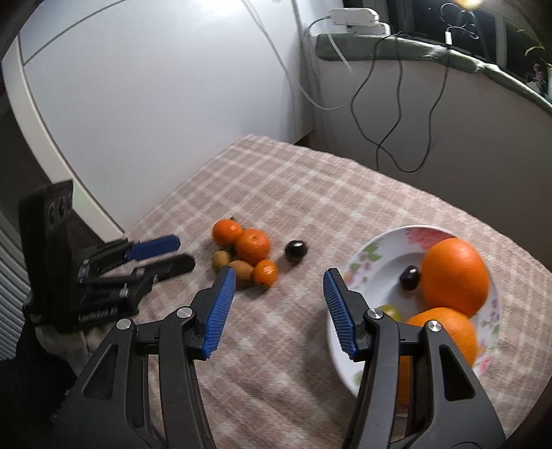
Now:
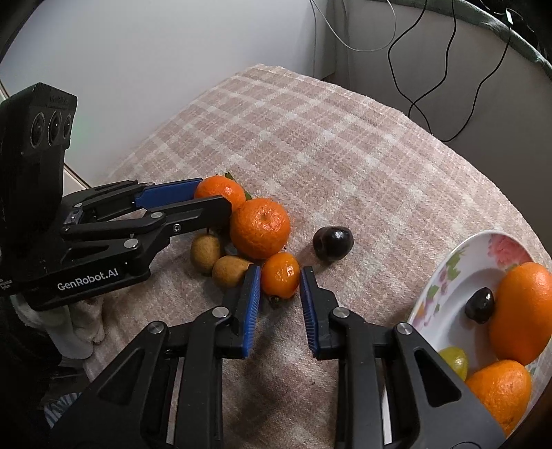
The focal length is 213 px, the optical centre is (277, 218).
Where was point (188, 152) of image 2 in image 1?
[204, 205]
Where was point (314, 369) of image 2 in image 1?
[290, 329]
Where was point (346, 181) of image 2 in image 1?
[306, 216]
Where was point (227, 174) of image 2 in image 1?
[231, 218]
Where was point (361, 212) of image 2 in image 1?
[315, 233]
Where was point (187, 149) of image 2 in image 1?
[202, 203]
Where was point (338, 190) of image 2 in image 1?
[301, 222]
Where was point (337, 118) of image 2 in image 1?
[303, 174]
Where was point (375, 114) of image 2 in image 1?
[330, 167]
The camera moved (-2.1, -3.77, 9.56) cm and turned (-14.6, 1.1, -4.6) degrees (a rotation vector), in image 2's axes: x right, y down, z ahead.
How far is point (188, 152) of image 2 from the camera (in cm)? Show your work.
Match in image 1: (204, 205)
Lens distortion: too large to triangulate
Depth ~ 20.8 cm
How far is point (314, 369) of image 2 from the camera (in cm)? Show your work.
Match in image 1: (290, 329)
Lens distortion: too large to triangulate
Depth ~ 10.6 cm
